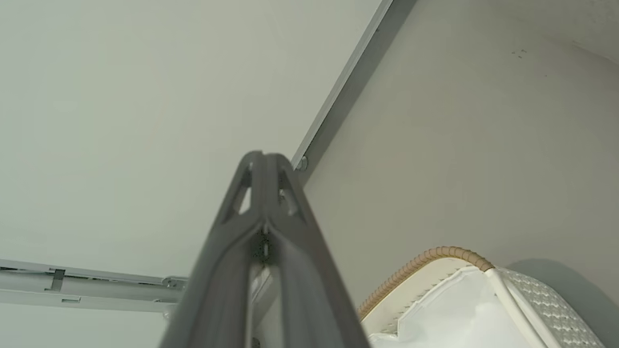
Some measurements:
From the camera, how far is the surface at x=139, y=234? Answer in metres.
0.863 m
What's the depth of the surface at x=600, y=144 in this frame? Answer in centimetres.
46.2 cm
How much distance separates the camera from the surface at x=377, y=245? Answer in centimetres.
71.8 cm
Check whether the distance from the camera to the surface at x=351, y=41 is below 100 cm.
yes
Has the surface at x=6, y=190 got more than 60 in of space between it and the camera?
no
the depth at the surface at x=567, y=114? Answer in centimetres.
49.5 cm
